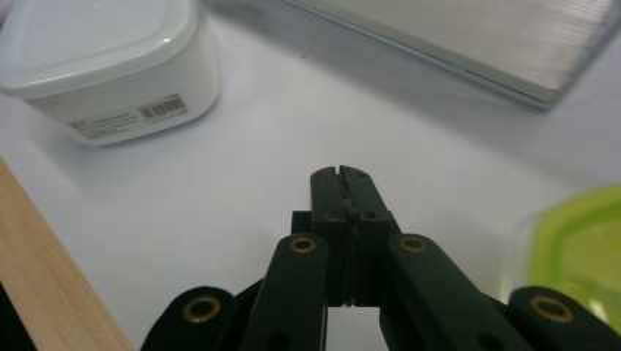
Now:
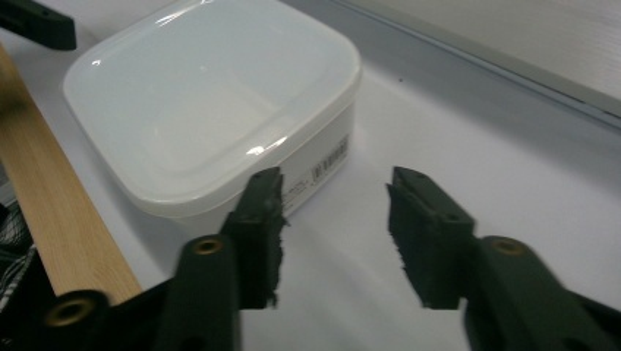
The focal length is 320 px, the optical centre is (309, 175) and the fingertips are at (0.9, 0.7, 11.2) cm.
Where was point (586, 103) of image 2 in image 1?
[453, 64]
